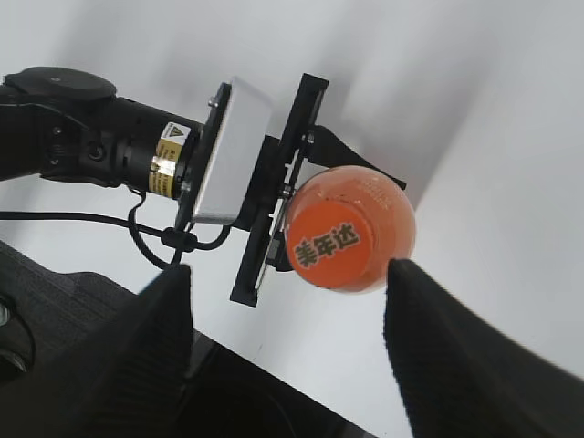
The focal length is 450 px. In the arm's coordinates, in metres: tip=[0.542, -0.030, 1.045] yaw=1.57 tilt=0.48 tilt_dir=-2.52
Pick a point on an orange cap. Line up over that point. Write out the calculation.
Orange cap: pixel (329, 237)
Going straight down, the gripper lands at: (316, 272)
Offset right in the image: about 0.005 m
Offset up in the image: about 0.012 m
Image right, in the arm's axes = (cos(yaw), sin(yaw)) = (cos(1.57), sin(1.57)) = (0.001, 1.000)
Image up, in the arm's axes = (-sin(yaw), cos(yaw)) = (-1.000, 0.001)
Move = offset right * image right + offset up * image up = 0.005 * (0.001, 1.000) + 0.012 * (-1.000, 0.001) = (-0.012, 0.005) m
New position = tip + move = (0.542, -0.030) + (-0.012, 0.005) = (0.530, -0.025) m
Length of the move = sqrt((-0.012)^2 + 0.005^2) = 0.013 m
Already lined up (within 0.02 m)? 0.013 < 0.02, so yes
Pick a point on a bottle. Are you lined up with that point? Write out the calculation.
Bottle: pixel (349, 223)
Going straight down, the gripper lands at: (316, 272)
Offset right in the image: about 0.012 m
Offset up in the image: about 0.017 m
Image right, in the arm's axes = (cos(yaw), sin(yaw)) = (cos(1.57), sin(1.57)) = (0.001, 1.000)
Image up, in the arm's axes = (-sin(yaw), cos(yaw)) = (-1.000, 0.001)
Move = offset right * image right + offset up * image up = 0.012 * (0.001, 1.000) + 0.017 * (-1.000, 0.001) = (-0.017, 0.012) m
New position = tip + move = (0.542, -0.030) + (-0.017, 0.012) = (0.525, -0.018) m
Length of the move = sqrt((-0.017)^2 + 0.012^2) = 0.021 m
Lined up (within 0.02 m)? 0.021 >= 0.02, so no
